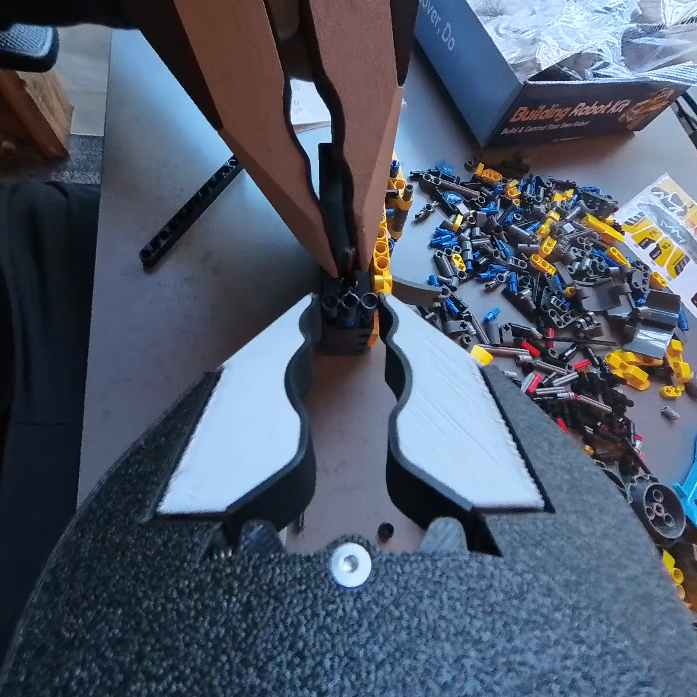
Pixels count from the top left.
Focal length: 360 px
* **farther one between the surface at (7, 598) and the surface at (59, 198):** The surface at (59, 198)
* **the surface at (204, 304) observed depth:** 21.3 cm
* **depth to the surface at (410, 124):** 30.1 cm
* **camera range to the surface at (142, 106):** 24.8 cm
* **lens-to-surface at (418, 113) distance:** 30.7 cm
